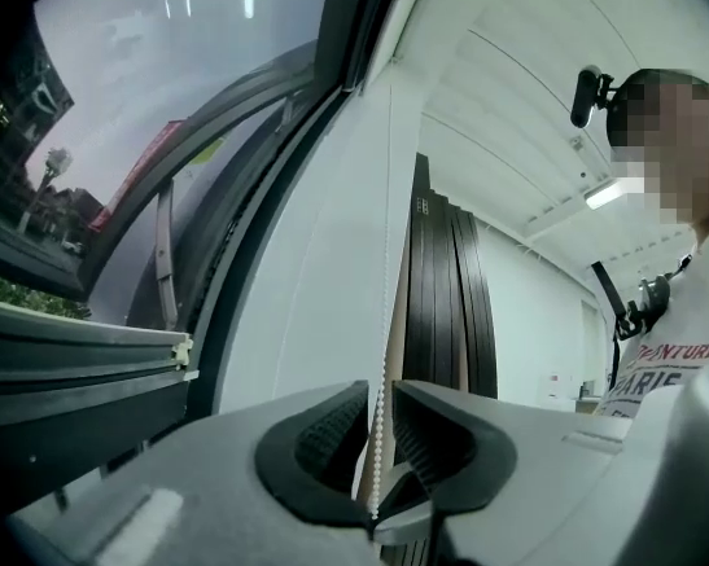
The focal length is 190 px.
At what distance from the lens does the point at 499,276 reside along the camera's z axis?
177.8 cm

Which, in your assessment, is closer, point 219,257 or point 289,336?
point 219,257

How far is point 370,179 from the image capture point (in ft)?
1.367

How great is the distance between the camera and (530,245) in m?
1.890

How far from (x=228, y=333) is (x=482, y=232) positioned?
7.916 feet

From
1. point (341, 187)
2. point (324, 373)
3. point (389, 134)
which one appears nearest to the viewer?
point (324, 373)

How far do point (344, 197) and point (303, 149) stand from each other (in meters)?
0.136

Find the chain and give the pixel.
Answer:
[379,387]

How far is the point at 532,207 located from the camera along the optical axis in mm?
1569

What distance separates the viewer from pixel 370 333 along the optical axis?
0.321 m

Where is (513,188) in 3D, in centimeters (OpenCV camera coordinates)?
(156.9, -97.3, 148.2)

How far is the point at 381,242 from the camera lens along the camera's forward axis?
14.77 inches

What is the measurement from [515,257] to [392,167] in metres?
2.386

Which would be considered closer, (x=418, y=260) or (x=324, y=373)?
(x=324, y=373)

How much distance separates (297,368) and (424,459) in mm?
252

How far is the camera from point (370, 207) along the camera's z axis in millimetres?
394

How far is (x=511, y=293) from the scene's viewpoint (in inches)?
68.99

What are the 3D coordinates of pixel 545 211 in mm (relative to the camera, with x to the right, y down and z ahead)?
(2083, -821, 1523)
